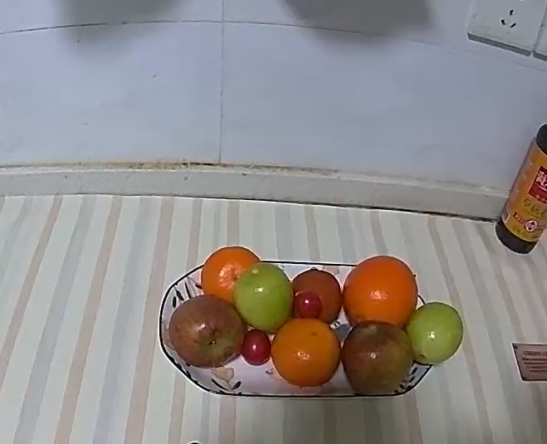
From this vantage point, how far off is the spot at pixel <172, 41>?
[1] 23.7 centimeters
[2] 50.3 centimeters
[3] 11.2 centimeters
[2] 50.3 centimeters
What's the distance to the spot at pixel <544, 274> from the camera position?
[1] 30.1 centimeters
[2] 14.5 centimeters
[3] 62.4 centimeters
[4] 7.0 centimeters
[3] 62.4 centimeters
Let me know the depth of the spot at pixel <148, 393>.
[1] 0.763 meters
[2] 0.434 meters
[2] 0.434 meters
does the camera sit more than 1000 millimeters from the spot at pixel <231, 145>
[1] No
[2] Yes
[1] No
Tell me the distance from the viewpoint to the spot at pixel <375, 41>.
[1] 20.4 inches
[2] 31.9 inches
[1] 20.4 inches
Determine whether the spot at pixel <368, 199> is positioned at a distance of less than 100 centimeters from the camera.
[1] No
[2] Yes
[2] Yes
